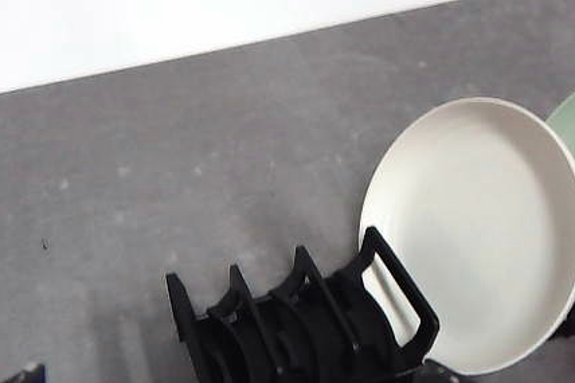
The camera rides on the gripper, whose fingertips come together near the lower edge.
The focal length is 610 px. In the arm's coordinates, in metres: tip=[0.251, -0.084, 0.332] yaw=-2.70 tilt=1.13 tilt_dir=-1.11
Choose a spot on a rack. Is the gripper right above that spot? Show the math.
Rack: pixel (296, 344)
Spot straight below the gripper: below the picture
Offset right in the picture ≈ 0.038 m
Offset up in the picture ≈ 0.224 m
Picture right, in the arm's axes = (cos(yaw), sin(yaw)) = (cos(-2.70), sin(-2.70)) = (-0.904, -0.427)
Picture up, in the arm's axes = (-sin(yaw), cos(yaw)) = (0.427, -0.904)
Move = offset right × picture right + offset up × picture up = 0.038 × (-0.904, -0.427) + 0.224 × (0.427, -0.904) = (0.061, -0.219) m
Goal = tip + move = (0.251, -0.084) + (0.061, -0.219) = (0.312, -0.303) m
Distance to move = √(0.061² + (-0.219)²) = 0.227 m
Lined up (within 0.02 m)? 0.227 ≥ 0.02, so no
